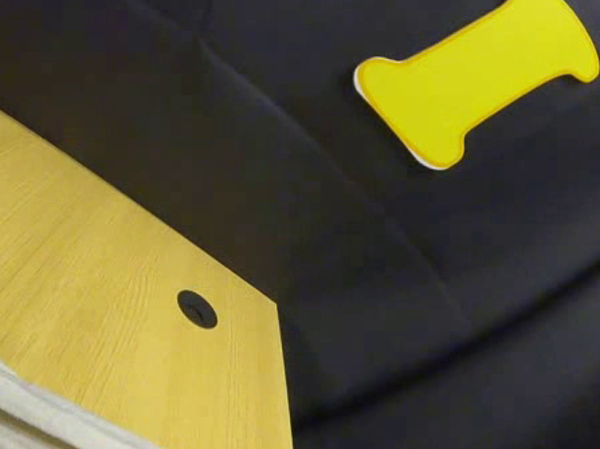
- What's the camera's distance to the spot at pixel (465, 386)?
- 57.1 centimetres.
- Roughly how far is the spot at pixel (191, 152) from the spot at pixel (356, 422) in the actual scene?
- 51.8 centimetres.
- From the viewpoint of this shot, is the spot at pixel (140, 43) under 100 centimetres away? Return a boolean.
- True
